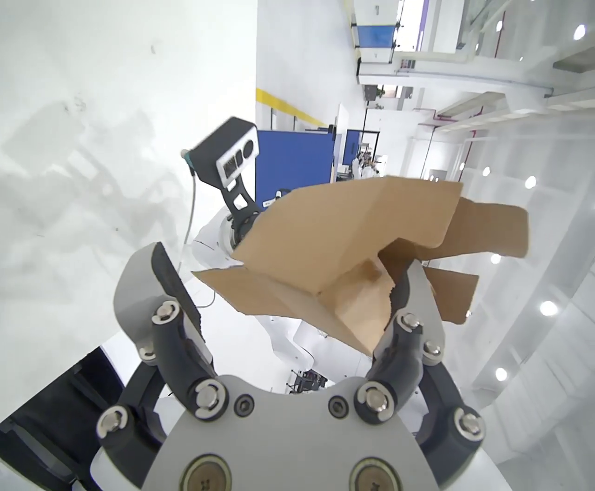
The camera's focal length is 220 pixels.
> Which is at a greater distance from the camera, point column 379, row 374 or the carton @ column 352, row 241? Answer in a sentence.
For point column 379, row 374 versus the carton @ column 352, row 241, the deeper object is the carton @ column 352, row 241.
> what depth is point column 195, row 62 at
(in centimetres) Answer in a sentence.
Point column 195, row 62 appears at a camera distance of 33.9 cm.
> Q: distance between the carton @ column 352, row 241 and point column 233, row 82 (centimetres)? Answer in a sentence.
Point column 233, row 82 lies at a distance from the carton @ column 352, row 241 of about 48.9 cm.
